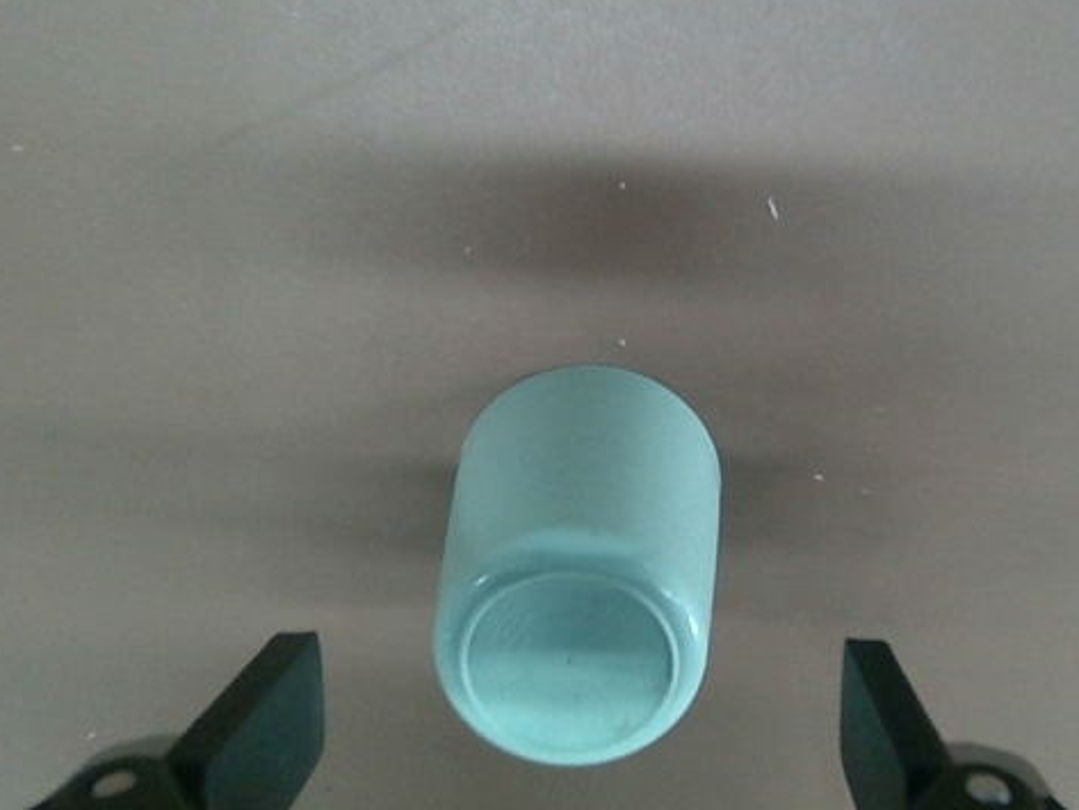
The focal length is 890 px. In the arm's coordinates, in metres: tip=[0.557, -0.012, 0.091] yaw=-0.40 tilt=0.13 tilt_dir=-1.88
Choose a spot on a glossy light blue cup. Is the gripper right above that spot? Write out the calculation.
Glossy light blue cup: at (575, 608)
Spot straight below the gripper: (593, 624)
Gap right in the picture ≈ -0.004 m
Gap up in the picture ≈ 0.004 m
Picture right, in the arm's axes = (cos(yaw), sin(yaw)) = (cos(-0.40), sin(-0.40)) = (0.921, -0.389)
Picture up, in the arm's axes = (-sin(yaw), cos(yaw)) = (0.389, 0.921)
Move = gap right × picture right + gap up × picture up = -0.004 × (0.921, -0.389) + 0.004 × (0.389, 0.921) = (-0.002, 0.005) m
New position = tip + move = (0.557, -0.012) + (-0.002, 0.005) = (0.555, -0.007) m
Length of the move = √((-0.002)² + 0.005²) = 0.005 m
Lined up (within 0.02 m)? 0.005 < 0.02, so yes
